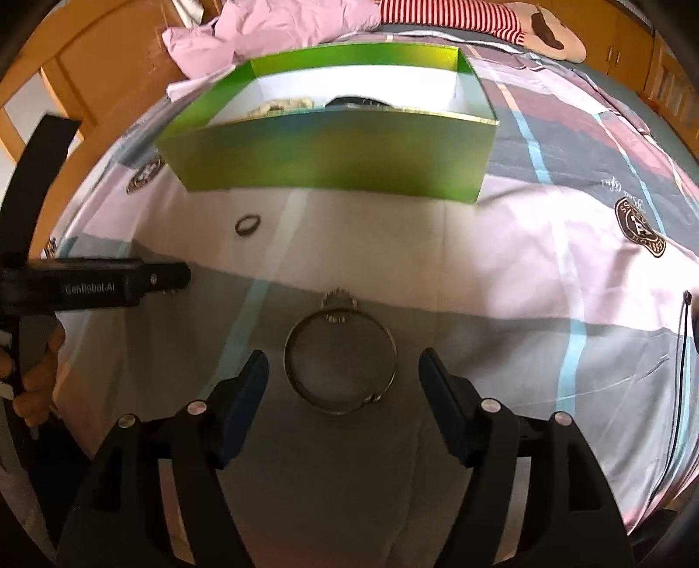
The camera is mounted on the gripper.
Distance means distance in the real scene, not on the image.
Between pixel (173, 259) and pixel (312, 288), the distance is 13.2 cm.
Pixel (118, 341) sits 16.7 cm from the camera.
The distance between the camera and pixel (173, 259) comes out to 19.6 cm.
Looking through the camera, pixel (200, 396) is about 14.1 cm away.
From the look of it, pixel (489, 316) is 14.0 cm from the camera.
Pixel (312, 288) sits 16.5 cm from the camera.
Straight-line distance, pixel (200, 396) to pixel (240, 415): 8.8 cm.
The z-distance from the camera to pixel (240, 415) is 7.8 cm.
